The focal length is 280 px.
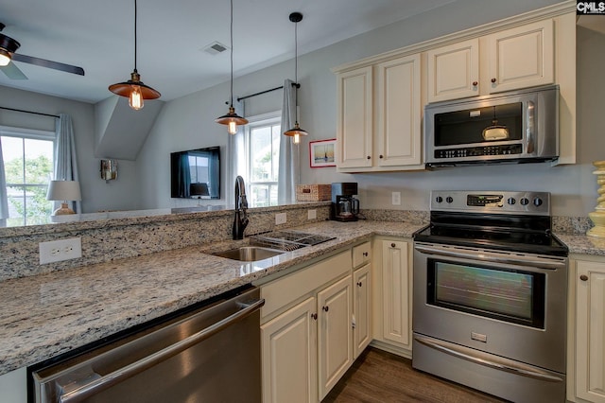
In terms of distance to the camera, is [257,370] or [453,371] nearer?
[257,370]

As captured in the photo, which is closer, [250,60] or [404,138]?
[404,138]

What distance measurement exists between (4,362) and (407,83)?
255 cm

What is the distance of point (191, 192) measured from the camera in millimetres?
4602

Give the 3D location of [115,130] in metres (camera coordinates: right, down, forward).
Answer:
(-3.33, -1.27, 5.06)

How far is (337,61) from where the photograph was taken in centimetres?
302

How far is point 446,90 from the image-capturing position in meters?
2.08

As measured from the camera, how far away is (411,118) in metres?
2.25

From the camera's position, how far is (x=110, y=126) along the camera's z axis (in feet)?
16.3

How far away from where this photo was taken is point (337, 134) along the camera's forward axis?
264 centimetres

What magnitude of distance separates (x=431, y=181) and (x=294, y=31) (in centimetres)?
200

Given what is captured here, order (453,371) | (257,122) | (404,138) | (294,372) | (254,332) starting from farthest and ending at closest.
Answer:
(257,122)
(404,138)
(453,371)
(294,372)
(254,332)

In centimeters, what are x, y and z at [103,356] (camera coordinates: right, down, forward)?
(-50, 38, 71)

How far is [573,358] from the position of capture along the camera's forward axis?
1.54 meters

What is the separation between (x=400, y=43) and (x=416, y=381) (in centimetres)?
278

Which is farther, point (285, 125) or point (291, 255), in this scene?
point (285, 125)

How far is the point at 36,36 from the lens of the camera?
9.82ft

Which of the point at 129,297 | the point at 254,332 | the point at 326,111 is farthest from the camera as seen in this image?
the point at 326,111

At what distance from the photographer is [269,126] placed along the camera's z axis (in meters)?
3.76

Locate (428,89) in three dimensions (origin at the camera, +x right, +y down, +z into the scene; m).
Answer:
(0.96, -0.85, 2.16)

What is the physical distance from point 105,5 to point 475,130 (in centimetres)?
323

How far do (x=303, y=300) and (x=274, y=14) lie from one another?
2.53 metres

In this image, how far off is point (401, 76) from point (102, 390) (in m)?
2.51
